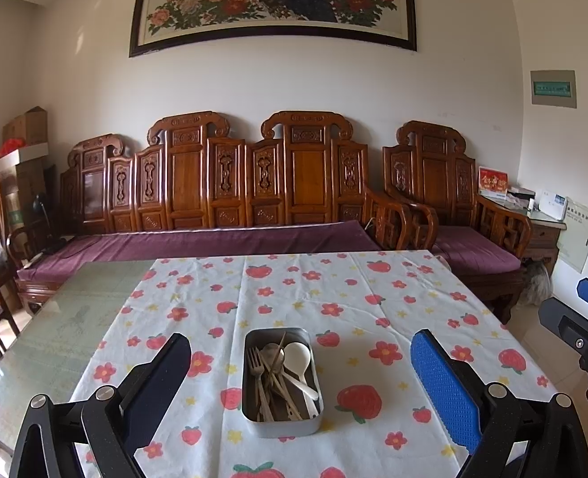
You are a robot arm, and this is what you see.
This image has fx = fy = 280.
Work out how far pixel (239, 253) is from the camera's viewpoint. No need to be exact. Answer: Approximately 122 centimetres.
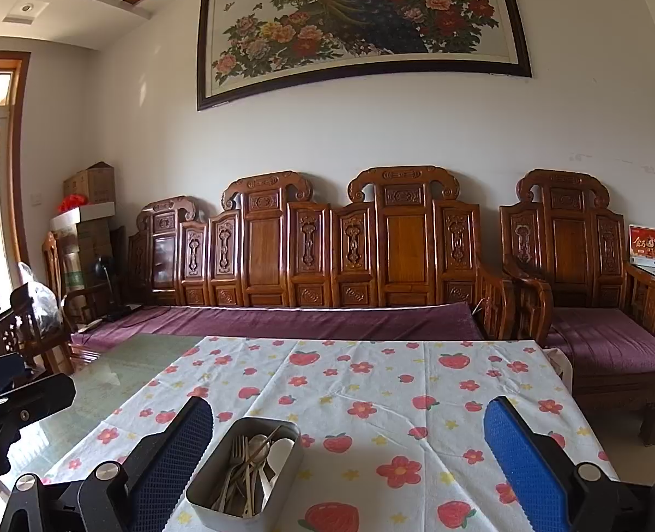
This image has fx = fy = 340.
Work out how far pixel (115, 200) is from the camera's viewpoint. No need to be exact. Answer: Approximately 208 centimetres.
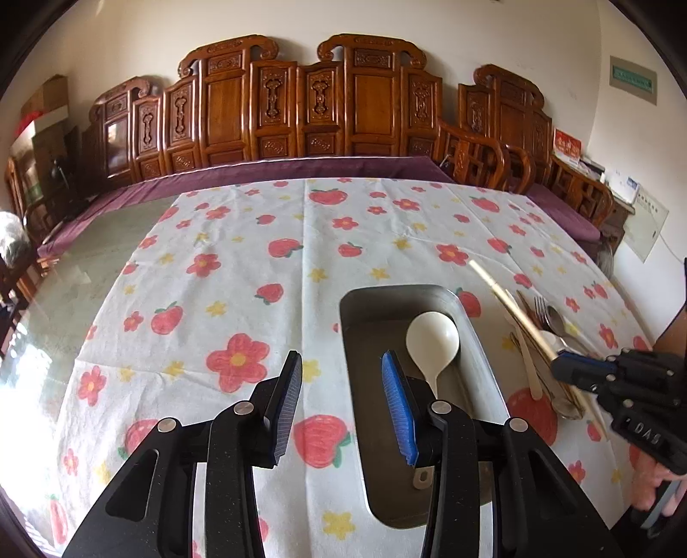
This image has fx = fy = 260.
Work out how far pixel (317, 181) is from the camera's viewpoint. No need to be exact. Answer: Approximately 59 centimetres.
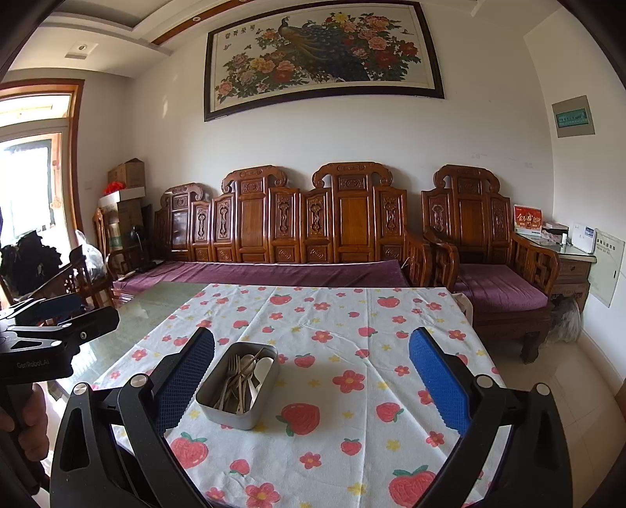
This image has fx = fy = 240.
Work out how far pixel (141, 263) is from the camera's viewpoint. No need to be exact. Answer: Approximately 172 centimetres.
